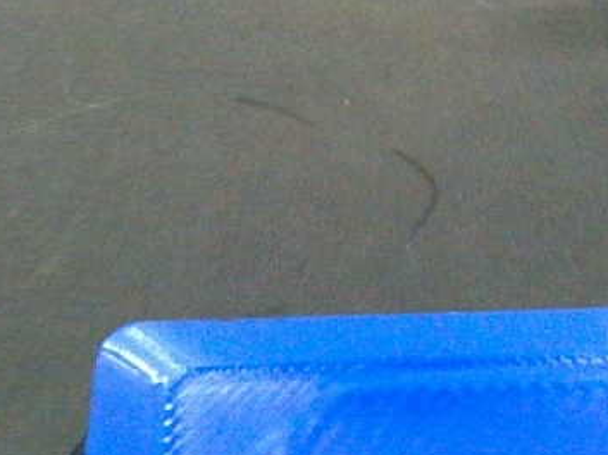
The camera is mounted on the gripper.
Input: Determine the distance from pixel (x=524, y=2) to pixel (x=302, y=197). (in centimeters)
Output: Approximately 17.5 cm.
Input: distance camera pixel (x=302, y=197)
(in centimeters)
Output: Around 26.6 cm.
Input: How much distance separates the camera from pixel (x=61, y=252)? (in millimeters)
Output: The depth is 249 mm.
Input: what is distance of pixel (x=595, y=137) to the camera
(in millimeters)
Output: Close to 288 mm.
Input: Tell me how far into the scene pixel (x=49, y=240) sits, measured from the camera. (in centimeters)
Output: 25.3 cm from the camera.
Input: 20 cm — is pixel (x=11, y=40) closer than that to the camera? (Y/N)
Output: N
